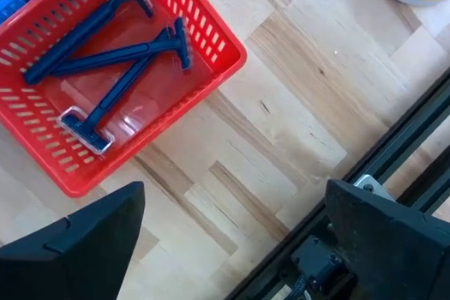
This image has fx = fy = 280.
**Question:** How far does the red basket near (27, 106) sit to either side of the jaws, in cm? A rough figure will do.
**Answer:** About 15 cm left.

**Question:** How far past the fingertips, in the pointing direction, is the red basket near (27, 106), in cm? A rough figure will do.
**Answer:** Something like 10 cm.

